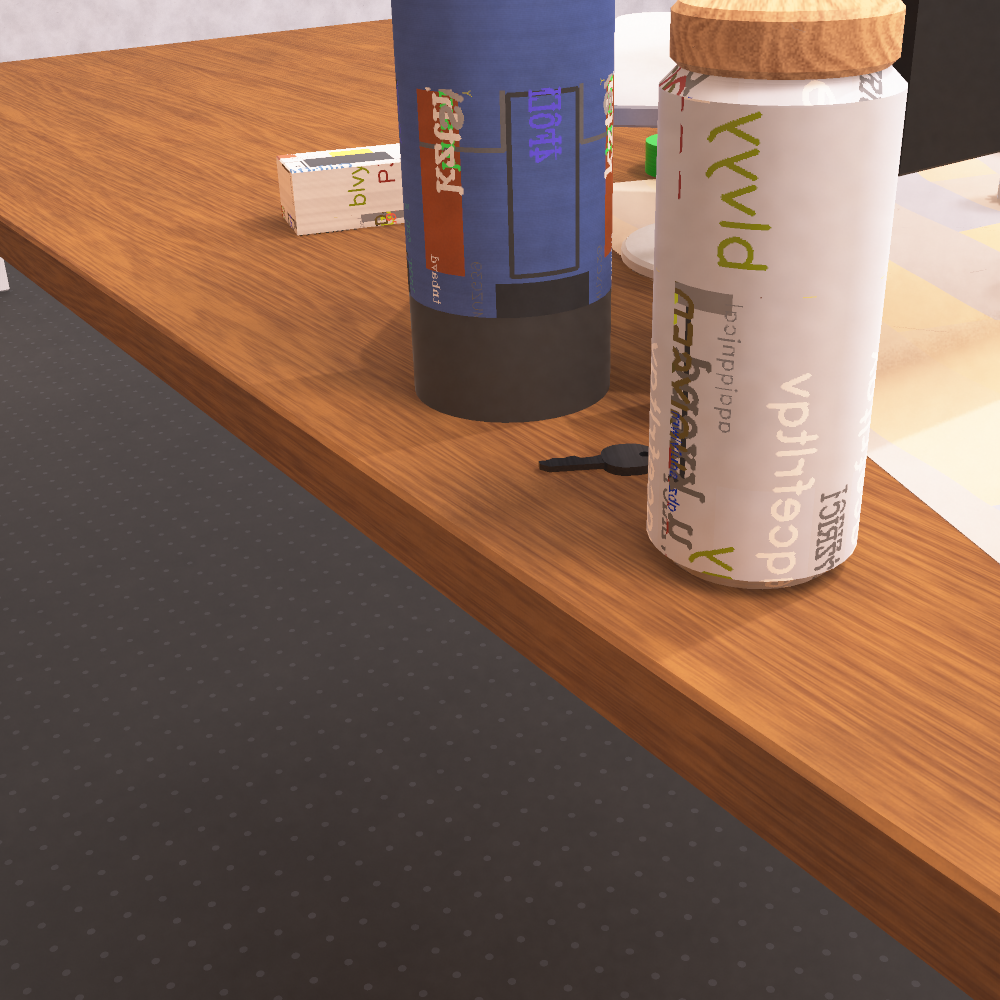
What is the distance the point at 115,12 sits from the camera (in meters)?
3.17

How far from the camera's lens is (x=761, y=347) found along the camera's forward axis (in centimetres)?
32.7

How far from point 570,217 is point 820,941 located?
0.79 meters

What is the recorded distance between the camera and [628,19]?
707 millimetres

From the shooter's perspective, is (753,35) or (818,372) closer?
(753,35)

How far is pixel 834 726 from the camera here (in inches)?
12.17

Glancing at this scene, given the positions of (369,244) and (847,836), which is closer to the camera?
(847,836)

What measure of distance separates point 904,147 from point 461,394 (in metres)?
0.17

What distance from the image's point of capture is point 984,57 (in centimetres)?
39.3

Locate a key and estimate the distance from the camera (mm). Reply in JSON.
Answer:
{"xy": [607, 461], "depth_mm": 435}

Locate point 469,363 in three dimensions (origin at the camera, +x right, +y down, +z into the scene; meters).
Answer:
(-0.011, -0.049, 0.466)

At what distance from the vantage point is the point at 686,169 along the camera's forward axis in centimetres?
31.9

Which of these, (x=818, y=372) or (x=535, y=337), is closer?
(x=818, y=372)

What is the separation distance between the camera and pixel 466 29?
0.41 m

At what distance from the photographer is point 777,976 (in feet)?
3.33

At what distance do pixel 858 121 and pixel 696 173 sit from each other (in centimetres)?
3.9

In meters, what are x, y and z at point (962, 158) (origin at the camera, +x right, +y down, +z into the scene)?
(0.144, -0.106, 0.404)

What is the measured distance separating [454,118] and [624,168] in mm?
417
